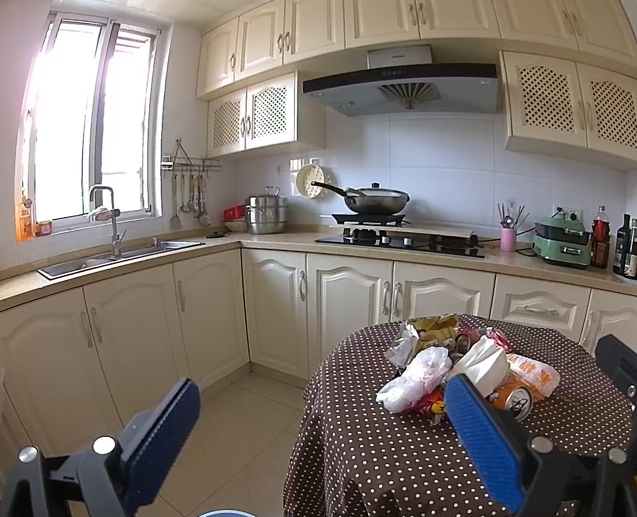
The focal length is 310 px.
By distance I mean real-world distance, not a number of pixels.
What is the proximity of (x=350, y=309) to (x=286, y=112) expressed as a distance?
1.17 m

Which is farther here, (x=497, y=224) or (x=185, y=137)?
(x=185, y=137)

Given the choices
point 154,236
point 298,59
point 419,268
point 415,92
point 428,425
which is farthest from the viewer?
point 154,236

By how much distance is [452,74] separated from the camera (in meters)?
1.04

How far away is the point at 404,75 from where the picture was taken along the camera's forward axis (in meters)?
1.14

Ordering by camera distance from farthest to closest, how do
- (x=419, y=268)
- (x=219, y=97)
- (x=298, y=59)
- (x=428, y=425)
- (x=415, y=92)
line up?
(x=219, y=97)
(x=298, y=59)
(x=415, y=92)
(x=419, y=268)
(x=428, y=425)

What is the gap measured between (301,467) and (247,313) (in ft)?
4.32

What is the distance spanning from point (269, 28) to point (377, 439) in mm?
2040

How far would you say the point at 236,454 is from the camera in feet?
3.52

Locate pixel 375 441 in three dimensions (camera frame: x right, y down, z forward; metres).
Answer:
(0.068, 0.213, 0.315)

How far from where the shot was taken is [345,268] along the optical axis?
1329mm

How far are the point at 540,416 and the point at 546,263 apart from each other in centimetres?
97.5

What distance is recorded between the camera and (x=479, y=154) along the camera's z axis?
1456mm

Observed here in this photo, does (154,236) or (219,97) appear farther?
(219,97)

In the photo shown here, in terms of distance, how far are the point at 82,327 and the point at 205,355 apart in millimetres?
675

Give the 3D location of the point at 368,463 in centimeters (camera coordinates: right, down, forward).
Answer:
(5.6, 22.2, 28.3)

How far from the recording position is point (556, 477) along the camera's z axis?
1.83 inches

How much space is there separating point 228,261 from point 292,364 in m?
0.64

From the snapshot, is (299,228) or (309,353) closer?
(309,353)

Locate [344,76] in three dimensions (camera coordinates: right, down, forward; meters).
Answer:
(0.116, -0.858, 1.273)

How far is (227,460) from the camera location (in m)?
1.03

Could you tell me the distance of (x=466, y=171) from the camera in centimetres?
150.7

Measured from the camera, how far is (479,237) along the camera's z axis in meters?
1.51
